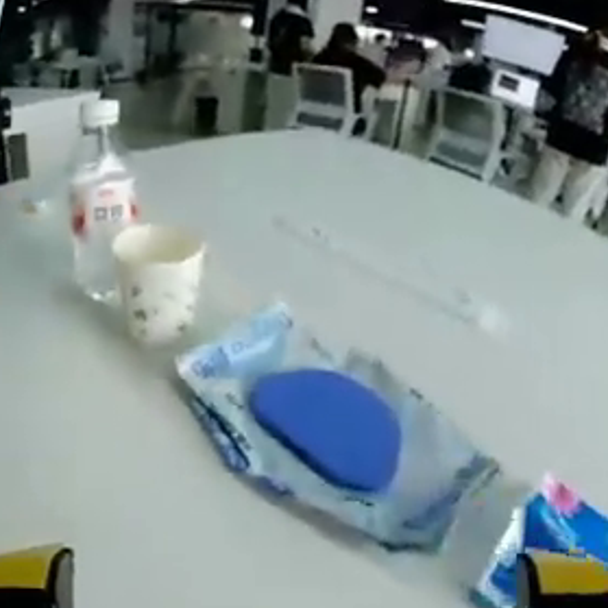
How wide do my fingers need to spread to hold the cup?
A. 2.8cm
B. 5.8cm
B
